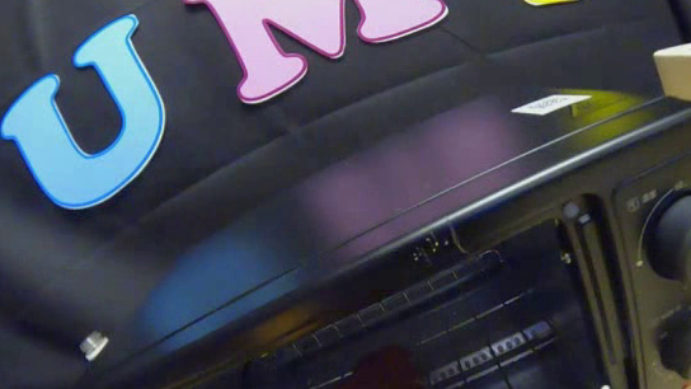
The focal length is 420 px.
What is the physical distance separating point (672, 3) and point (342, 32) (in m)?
0.74

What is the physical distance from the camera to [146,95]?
0.59 m

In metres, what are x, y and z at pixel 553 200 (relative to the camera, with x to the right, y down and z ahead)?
(0.060, 0.000, 0.111)

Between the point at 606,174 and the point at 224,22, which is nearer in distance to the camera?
the point at 606,174

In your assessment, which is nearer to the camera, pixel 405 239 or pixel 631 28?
pixel 405 239

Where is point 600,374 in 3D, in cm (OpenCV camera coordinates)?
(10.4, 8.2, 13.2)

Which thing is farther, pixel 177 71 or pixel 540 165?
pixel 177 71

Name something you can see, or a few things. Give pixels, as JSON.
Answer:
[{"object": "open toaster oven", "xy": [445, 272]}]

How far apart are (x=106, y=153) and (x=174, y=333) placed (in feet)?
1.87

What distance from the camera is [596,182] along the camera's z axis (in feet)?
0.36

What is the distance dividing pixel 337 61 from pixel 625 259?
56.6cm

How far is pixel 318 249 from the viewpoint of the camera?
144mm

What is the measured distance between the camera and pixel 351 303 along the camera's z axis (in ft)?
0.39

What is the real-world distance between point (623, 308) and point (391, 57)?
567 millimetres

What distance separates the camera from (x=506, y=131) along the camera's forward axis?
0.17m

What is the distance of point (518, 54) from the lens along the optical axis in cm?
61.4

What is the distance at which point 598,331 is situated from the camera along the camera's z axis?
0.13 m

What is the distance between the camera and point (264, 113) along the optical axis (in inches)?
24.15
